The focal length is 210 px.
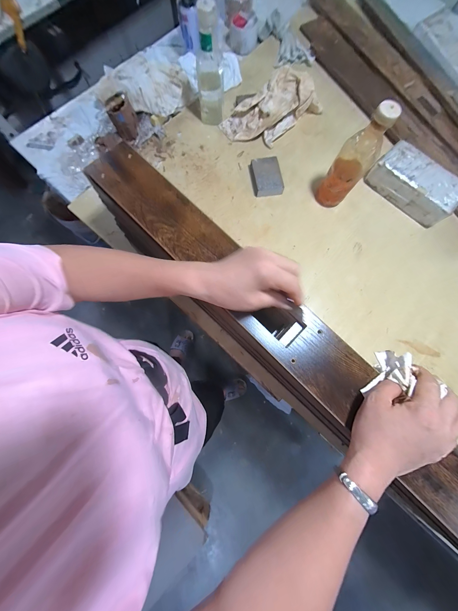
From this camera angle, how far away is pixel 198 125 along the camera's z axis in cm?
58.9

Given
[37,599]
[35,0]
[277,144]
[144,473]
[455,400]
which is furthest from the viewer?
[35,0]

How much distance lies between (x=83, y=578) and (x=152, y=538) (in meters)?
0.089

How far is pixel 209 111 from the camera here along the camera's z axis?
56.8cm

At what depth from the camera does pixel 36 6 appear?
762 millimetres

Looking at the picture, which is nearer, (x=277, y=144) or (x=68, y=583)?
(x=68, y=583)

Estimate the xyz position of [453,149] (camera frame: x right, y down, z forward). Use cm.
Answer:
(61.0, -42.5, 56.6)

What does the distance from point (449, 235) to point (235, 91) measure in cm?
72.1

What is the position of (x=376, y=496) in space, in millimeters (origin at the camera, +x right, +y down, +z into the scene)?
(156, 201, 219)

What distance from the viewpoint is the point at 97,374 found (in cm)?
23.3

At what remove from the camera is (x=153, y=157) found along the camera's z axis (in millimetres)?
575

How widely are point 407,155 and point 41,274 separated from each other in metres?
0.769

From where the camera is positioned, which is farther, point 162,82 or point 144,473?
point 162,82

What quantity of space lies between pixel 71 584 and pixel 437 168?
33.88 inches

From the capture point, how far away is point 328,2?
0.659m

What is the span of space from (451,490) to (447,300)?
1.369ft

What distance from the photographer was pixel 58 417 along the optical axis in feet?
0.593

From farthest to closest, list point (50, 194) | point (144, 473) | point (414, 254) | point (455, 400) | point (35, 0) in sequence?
point (50, 194), point (35, 0), point (414, 254), point (455, 400), point (144, 473)

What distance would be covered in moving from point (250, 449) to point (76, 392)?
116.3cm

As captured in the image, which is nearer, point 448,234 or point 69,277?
point 69,277

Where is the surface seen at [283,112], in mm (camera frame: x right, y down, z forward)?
(140, -500, 539)

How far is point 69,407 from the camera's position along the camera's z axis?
192 mm

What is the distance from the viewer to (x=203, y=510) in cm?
105.1
